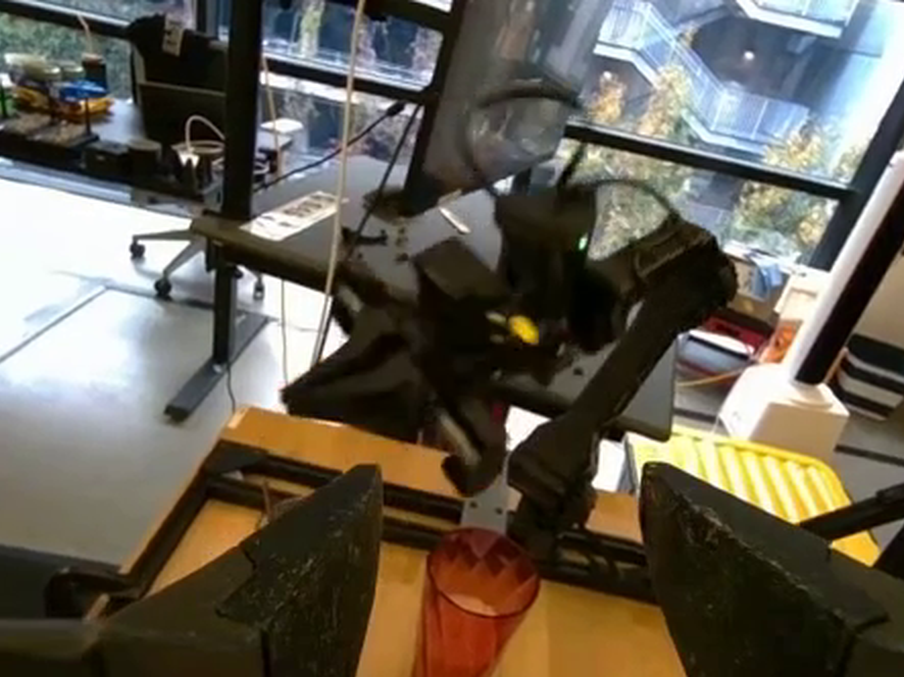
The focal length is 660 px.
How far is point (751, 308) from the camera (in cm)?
313.6
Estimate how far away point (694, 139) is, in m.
3.21
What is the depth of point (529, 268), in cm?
43.0
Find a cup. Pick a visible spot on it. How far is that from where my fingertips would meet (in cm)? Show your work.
Where the fingertips would meet: pixel (508, 489), depth ≈ 11.0 cm
Cup: pixel (484, 580), depth ≈ 52.7 cm
Forward = object depth - fingertip depth = 52.7 - 11.0 = 41.7 cm
Right of the fingertips ≈ 2.0 cm
Down from the fingertips ≈ 14.6 cm
Straight-line distance = √(forward² + right² + down²) = √(41.7² + 2.0² + 14.6²) = 44.2 cm
